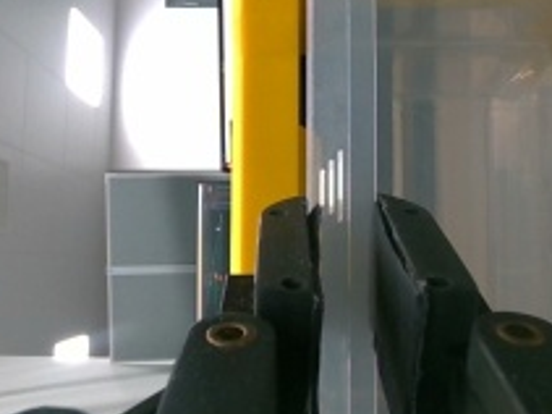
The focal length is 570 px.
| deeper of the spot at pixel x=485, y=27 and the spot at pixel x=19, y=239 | the spot at pixel x=19, y=239 |
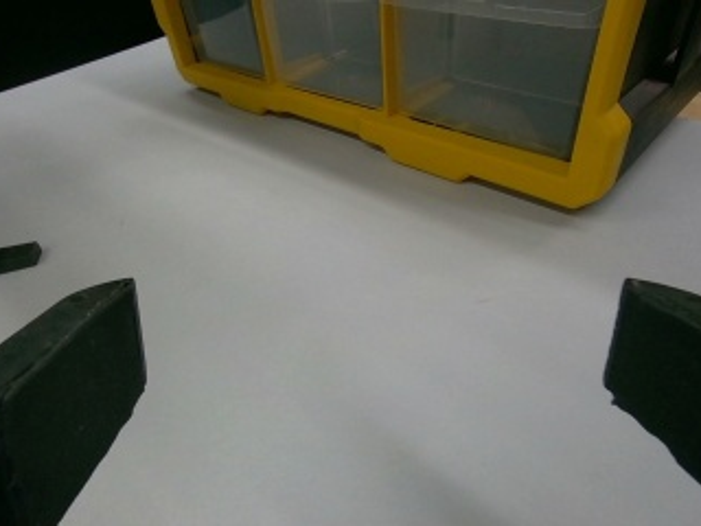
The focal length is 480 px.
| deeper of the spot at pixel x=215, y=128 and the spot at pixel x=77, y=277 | the spot at pixel x=215, y=128 |
